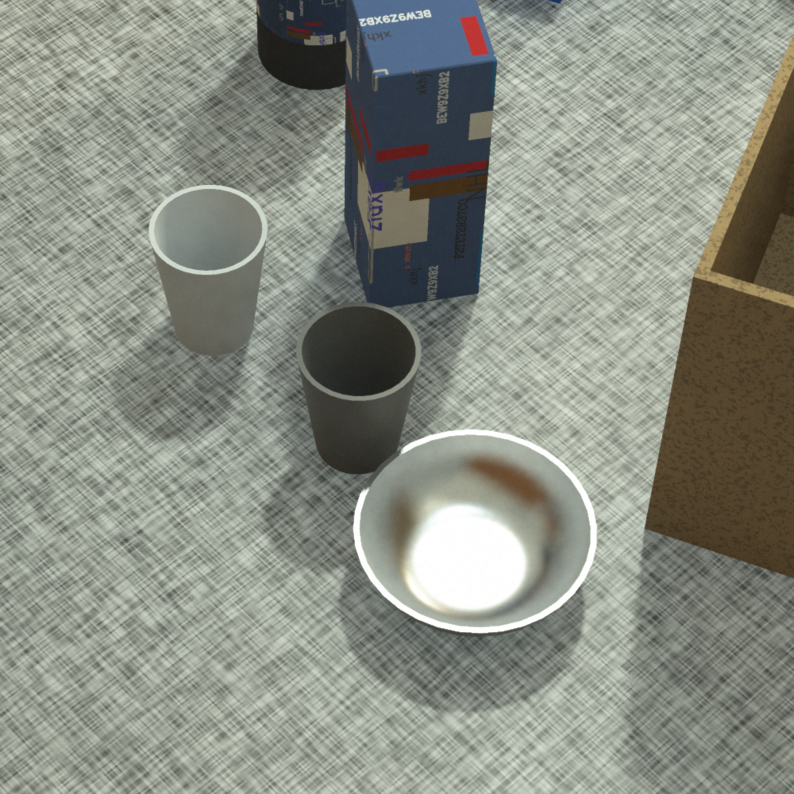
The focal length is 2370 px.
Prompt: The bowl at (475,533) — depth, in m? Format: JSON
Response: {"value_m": 1.32}

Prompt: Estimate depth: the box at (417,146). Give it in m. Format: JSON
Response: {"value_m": 1.31}

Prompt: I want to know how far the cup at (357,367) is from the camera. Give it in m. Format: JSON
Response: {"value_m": 1.34}

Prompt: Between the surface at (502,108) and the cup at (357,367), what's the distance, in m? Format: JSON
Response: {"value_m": 0.26}

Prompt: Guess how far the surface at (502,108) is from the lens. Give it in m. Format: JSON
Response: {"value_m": 1.52}

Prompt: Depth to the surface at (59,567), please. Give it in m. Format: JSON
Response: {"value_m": 1.30}

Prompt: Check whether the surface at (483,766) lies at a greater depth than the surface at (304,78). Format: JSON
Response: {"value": false}

